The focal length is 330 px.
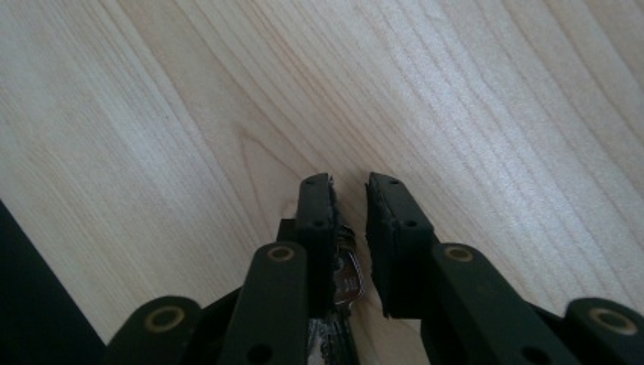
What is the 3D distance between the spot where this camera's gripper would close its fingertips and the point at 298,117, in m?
0.033

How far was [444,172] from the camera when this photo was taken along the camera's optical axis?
110 mm

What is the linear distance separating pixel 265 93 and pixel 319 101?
1.9cm

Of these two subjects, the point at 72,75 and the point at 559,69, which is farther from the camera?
the point at 72,75

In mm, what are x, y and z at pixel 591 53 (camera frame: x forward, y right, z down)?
(100, 82, -39)

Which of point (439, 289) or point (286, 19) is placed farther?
point (286, 19)

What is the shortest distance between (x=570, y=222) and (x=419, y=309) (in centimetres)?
6.7

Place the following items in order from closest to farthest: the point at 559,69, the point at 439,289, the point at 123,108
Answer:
the point at 439,289 < the point at 559,69 < the point at 123,108

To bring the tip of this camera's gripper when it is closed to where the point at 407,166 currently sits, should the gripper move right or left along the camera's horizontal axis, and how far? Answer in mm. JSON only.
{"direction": "right", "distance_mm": 20}

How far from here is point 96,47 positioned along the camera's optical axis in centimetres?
12.1

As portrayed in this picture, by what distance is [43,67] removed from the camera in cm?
12.4

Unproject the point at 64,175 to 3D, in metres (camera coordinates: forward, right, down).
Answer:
(0.129, -0.101, -0.003)

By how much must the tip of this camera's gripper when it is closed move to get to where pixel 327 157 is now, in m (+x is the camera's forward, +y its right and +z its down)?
(0.002, -0.007, -0.015)

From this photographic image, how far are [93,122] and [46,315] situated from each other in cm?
8.7

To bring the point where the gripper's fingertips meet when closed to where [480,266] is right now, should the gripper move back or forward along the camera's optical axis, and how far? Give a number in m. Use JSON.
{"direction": "back", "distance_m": 0.049}

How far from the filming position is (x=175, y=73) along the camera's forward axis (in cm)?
11.8

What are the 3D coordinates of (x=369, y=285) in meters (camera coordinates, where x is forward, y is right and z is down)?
(0.106, 0.016, 0.033)

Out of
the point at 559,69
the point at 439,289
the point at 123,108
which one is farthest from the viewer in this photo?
the point at 123,108

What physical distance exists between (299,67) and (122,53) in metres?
0.066

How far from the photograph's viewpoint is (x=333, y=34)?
0.358 ft

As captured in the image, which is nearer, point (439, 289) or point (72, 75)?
point (439, 289)

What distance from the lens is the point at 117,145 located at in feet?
0.407

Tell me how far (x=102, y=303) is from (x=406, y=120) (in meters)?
0.138

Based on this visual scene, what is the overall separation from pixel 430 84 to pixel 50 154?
14.5cm

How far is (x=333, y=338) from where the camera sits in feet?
0.321

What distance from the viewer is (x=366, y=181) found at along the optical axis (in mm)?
114

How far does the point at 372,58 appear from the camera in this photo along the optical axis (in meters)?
0.109
